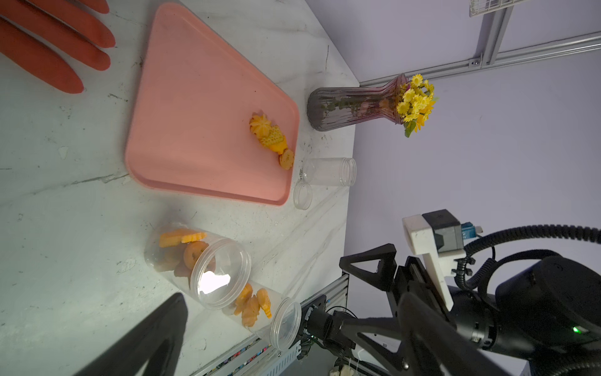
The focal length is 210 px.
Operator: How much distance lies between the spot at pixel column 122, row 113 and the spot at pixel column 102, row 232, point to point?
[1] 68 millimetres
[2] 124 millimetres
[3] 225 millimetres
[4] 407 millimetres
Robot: 2
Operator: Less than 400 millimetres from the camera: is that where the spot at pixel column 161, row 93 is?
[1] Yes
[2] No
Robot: 1
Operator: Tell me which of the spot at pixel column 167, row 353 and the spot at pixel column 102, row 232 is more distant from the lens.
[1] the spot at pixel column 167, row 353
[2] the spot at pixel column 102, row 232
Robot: 2
